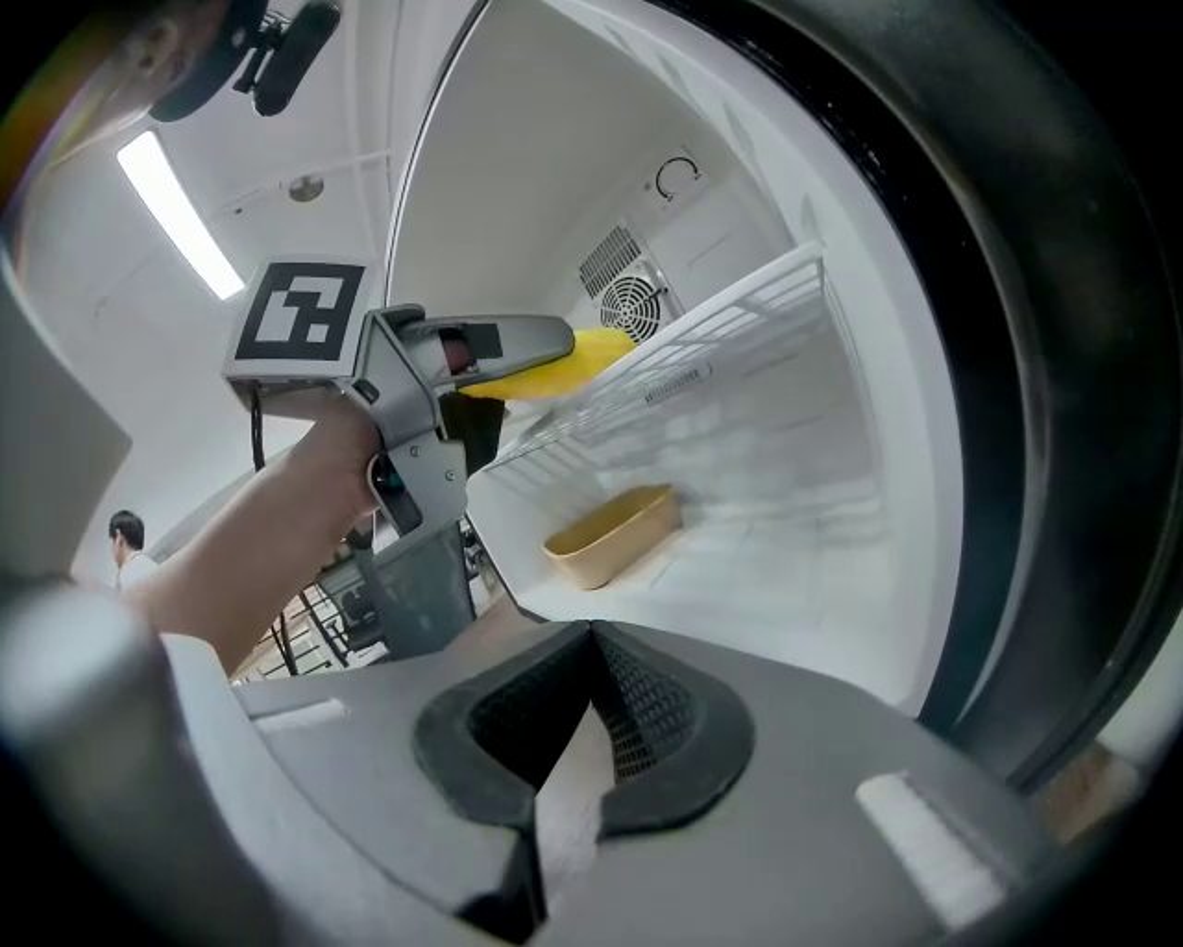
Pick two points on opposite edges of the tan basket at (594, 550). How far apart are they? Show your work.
Real size ≈ 14.9 cm
Opposite edges: (562, 570), (675, 500)
Size in pixels = √((675 − 562)² + (570 − 500)²) = 133 px
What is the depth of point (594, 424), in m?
0.417
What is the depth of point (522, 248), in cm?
29.0
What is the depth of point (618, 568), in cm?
28.6
